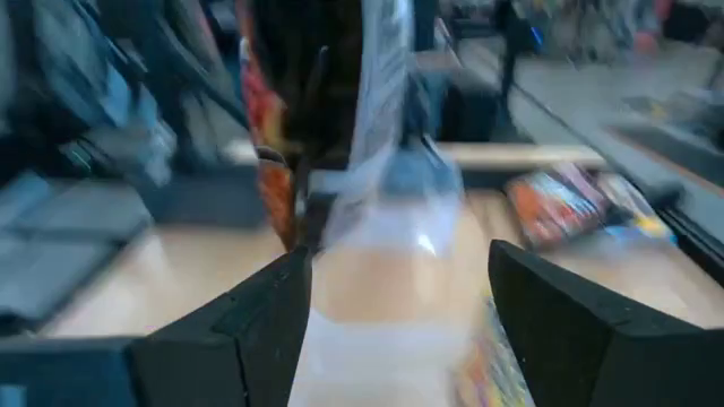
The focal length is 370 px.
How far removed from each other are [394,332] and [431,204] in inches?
10.00

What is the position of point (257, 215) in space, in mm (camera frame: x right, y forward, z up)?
(-141, 501, -18)

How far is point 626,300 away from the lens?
68 millimetres

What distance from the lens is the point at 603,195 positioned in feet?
1.502

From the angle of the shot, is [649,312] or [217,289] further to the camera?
[217,289]

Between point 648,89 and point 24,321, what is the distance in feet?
16.141

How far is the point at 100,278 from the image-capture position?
0.441 meters

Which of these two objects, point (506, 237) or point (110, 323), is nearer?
point (110, 323)

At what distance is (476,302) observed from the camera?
0.395m

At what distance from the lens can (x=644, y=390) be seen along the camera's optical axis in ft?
0.175

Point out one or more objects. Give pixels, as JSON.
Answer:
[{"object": "packet", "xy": [322, 124]}]

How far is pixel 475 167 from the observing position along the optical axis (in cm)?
64.5

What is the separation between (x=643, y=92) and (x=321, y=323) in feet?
15.376

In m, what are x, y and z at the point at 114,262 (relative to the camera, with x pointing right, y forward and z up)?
(-0.316, 0.469, -0.078)

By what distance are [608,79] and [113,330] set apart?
5.084 m

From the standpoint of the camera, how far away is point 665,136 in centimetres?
295.1

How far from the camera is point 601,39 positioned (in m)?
4.182
